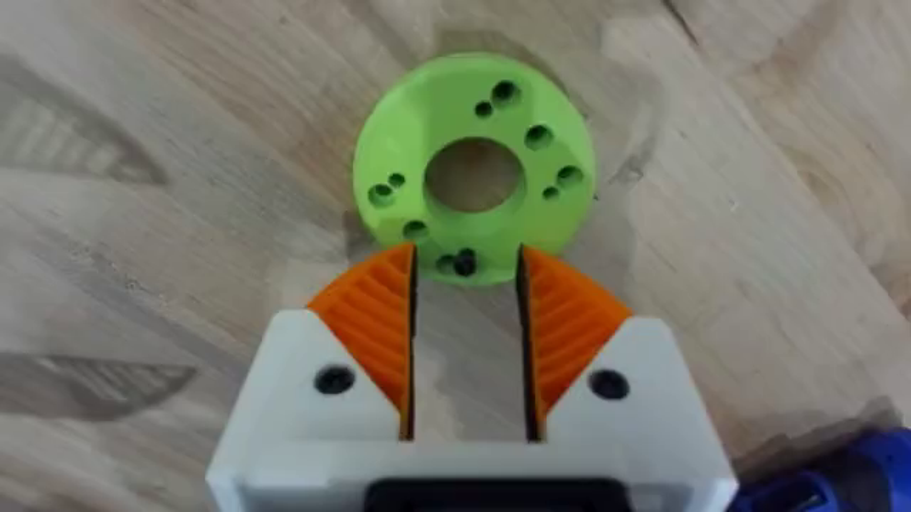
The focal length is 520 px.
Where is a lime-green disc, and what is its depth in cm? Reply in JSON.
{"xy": [473, 94], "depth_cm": 17.3}
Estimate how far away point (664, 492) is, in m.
0.099
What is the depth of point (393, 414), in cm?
11.0
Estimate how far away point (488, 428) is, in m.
0.278
